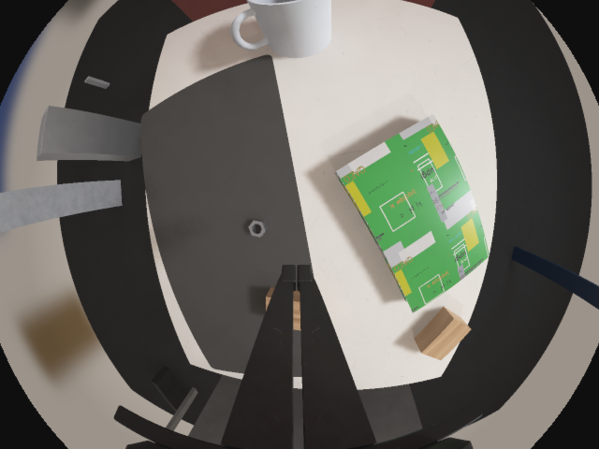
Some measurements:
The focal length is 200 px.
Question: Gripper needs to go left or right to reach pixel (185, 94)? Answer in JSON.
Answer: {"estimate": "left"}

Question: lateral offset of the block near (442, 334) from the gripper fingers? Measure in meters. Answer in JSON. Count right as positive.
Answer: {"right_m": 0.21}

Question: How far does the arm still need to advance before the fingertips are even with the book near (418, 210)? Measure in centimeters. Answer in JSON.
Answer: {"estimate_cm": 9}

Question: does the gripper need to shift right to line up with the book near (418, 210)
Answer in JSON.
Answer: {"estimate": true}

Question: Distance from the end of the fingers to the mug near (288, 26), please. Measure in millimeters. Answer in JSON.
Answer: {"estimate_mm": 235}

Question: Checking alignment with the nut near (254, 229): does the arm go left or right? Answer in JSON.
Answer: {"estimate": "left"}

